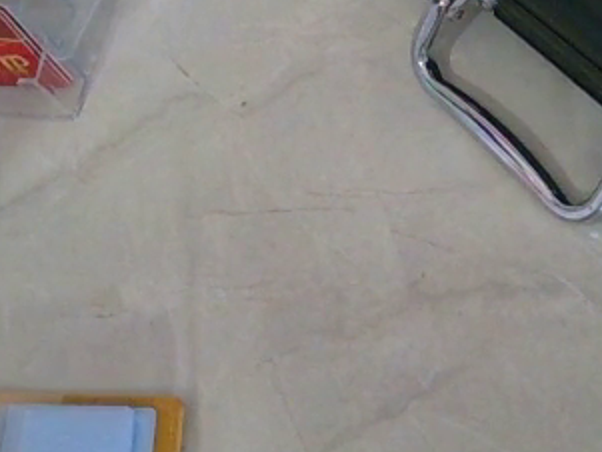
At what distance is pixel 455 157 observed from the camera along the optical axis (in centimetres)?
29.9

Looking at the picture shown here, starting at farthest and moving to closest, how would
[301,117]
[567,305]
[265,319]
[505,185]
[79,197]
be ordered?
1. [79,197]
2. [301,117]
3. [265,319]
4. [505,185]
5. [567,305]

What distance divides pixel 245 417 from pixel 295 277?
0.06 metres

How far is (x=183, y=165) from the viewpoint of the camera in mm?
348

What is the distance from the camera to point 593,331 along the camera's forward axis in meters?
0.26

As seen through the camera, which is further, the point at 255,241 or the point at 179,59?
the point at 179,59

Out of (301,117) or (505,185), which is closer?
(505,185)

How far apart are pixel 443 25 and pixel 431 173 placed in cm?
5.9

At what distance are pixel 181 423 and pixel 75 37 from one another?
20.4 cm

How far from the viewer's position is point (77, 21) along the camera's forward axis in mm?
401

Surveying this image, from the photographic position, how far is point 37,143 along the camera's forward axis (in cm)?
38.6

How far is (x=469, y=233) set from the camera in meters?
0.29

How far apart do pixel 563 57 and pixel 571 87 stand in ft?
0.08

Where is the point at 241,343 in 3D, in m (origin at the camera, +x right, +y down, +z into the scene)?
(-0.023, 0.045, 0.312)

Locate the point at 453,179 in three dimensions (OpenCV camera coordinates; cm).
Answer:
(5.8, -1.8, 29.7)

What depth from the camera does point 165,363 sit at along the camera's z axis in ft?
1.06

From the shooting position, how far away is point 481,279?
0.28 m

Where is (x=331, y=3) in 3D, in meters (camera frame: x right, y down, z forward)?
(0.013, -0.099, 0.344)

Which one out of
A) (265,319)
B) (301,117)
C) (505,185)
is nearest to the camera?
(505,185)

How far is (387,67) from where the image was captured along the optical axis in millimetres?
323

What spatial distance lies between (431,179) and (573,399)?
9.5 centimetres

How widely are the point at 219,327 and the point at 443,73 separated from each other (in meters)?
0.14

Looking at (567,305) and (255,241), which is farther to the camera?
(255,241)
